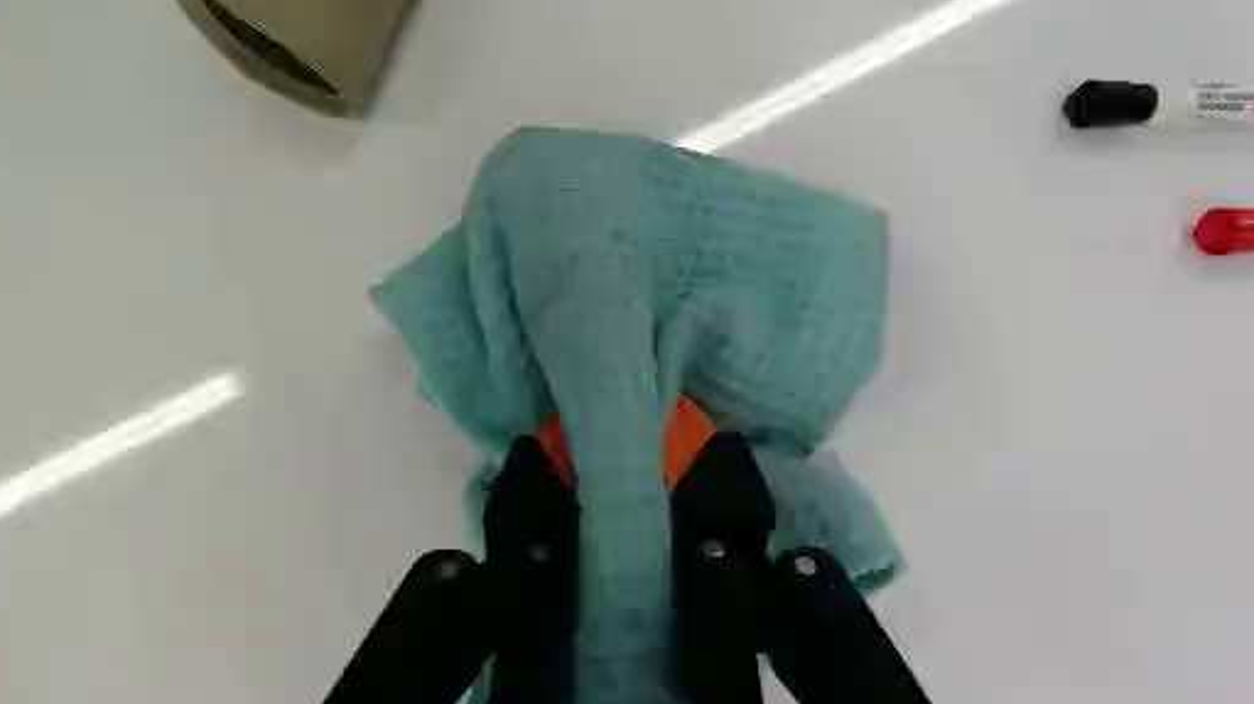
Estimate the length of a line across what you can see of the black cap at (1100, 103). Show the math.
Physical span ~ 3.5 cm
Edge pixels: (1063, 103), (1157, 103)
Span in pixels = 1157 - 1063 = 94 px
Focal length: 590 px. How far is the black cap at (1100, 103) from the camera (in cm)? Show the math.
Distance from the camera = focal length * physical span / span in pixels = 590 * 3.5 / 94 = 22.0 cm
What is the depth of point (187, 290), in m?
0.228
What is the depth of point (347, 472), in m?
0.214
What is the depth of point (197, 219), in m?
0.234
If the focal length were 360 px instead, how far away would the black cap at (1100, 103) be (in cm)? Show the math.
Distance from the camera = focal length * physical span / span in pixels = 360 * 3.5 / 94 = 13.4 cm
